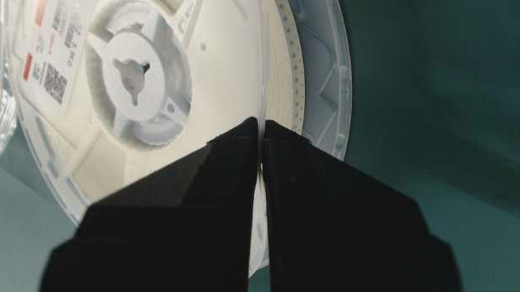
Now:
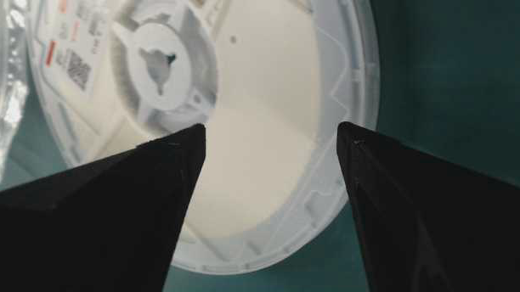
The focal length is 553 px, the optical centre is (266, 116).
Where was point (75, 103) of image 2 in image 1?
[52, 117]
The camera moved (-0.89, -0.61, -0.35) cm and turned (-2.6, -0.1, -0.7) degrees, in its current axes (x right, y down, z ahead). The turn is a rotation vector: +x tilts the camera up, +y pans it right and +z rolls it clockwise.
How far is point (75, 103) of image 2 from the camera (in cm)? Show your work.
Match in image 1: (52, 117)
Lens distortion: small
Corrected for the turn = (52, 117) rotated by (2.6, 0.1, 0.7) degrees = (53, 89)
Disparity in x = 53 - 75 = -22 px
Pixels from centre = 53 - 266 = -213 px
Depth = (focal length * move right - pixels from centre * move ahead) / disparity = (553 * (-0.89) - (-213) * (-0.35)) / (-22) = (-492.17 - 74.55) / (-22) = -566.72 / (-22) = 25.8 cm
